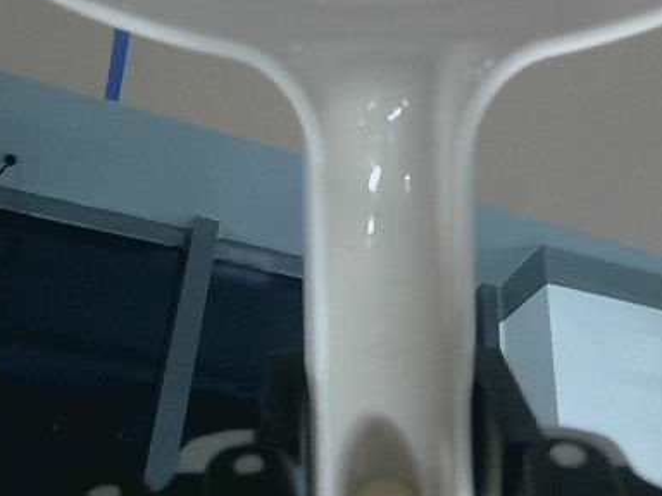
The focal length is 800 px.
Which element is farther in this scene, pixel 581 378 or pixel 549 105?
pixel 581 378

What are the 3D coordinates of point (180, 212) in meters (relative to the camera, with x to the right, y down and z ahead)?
(-0.363, -0.085, 1.915)

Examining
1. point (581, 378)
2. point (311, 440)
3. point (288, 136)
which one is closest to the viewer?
point (311, 440)

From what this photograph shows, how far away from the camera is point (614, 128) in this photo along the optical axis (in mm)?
504

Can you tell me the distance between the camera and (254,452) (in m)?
0.108

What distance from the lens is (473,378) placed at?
143mm

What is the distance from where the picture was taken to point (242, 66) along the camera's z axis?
0.485 m

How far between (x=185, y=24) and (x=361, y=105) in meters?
0.041

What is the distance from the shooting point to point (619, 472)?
106mm

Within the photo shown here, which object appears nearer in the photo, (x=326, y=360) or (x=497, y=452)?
(x=497, y=452)

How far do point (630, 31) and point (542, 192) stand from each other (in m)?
0.417

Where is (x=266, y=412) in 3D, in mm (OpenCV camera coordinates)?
(-10, 26, 127)

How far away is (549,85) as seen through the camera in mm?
481

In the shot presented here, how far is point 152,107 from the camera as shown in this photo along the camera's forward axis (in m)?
0.519

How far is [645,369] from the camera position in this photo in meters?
1.639

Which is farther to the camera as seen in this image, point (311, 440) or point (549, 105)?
point (549, 105)

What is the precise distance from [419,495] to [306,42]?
0.087m

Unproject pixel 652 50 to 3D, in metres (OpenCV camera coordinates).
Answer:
(0.184, -0.113, 0.455)

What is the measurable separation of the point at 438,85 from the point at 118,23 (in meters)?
0.063

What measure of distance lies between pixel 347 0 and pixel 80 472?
0.386ft

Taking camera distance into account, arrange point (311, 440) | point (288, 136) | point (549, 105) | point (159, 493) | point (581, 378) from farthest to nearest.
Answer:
point (581, 378) > point (288, 136) > point (549, 105) > point (311, 440) > point (159, 493)

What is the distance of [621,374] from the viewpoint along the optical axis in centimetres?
162.2

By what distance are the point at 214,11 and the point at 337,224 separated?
5.6 centimetres
